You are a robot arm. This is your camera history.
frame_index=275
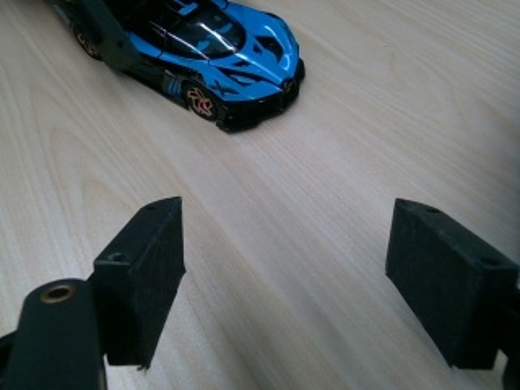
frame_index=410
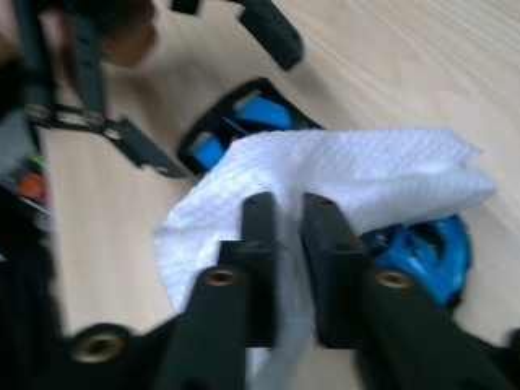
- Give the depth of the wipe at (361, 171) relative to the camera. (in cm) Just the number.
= 12.0
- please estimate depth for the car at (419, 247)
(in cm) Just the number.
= 14.4
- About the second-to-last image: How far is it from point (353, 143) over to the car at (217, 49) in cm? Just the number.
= 8.3
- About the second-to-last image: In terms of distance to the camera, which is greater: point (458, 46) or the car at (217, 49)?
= point (458, 46)
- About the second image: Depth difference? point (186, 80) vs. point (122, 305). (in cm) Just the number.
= 7.8
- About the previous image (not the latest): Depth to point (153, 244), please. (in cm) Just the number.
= 7.3
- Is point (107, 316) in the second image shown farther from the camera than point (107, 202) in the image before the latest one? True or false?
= True
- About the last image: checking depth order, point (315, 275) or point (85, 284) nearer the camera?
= point (315, 275)
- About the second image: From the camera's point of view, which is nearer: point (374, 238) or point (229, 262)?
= point (229, 262)
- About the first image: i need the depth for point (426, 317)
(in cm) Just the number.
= 8.1
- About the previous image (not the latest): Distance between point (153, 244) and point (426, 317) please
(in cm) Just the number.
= 6.3
